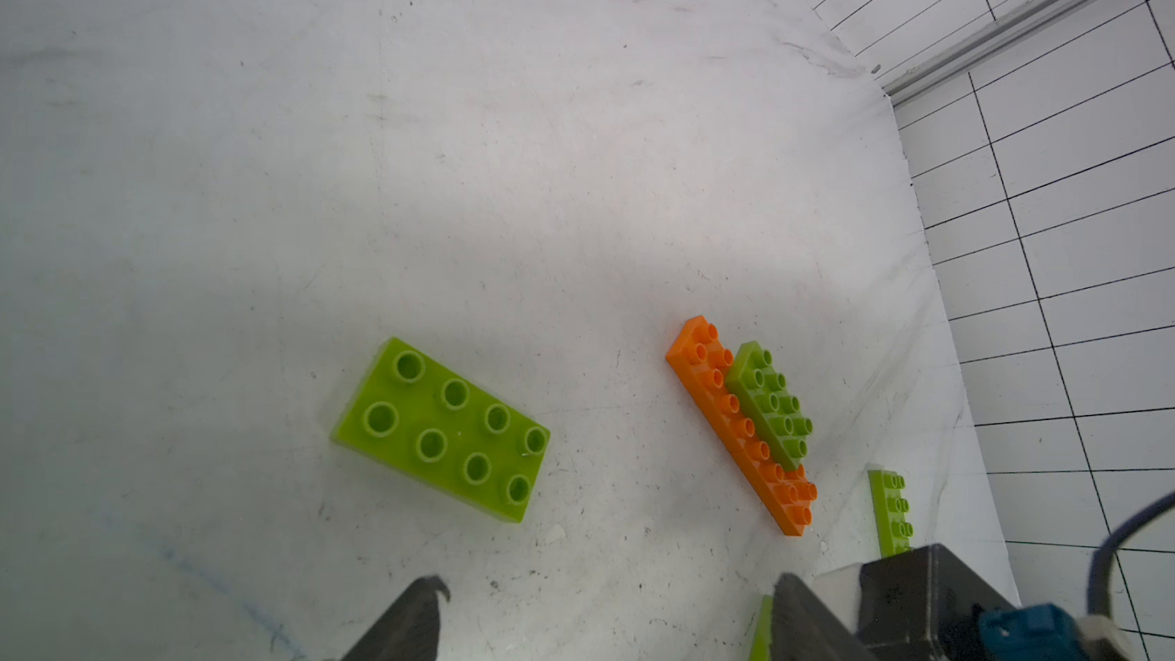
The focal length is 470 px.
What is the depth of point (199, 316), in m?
0.118
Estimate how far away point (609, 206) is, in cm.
23.5
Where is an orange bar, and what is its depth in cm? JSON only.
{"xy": [741, 431], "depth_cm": 24.2}
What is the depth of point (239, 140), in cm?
13.3
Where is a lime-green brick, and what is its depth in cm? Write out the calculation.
Pixel: (770, 402)
Endpoints: (737, 352), (804, 457)
Size in pixels = √((804 - 737)² + (457 - 352)²) = 125 px
Physical size ≈ 6.6 cm
Depth = focal length × physical size / size in pixels = 470 × 6.6 / 125 = 24.8 cm
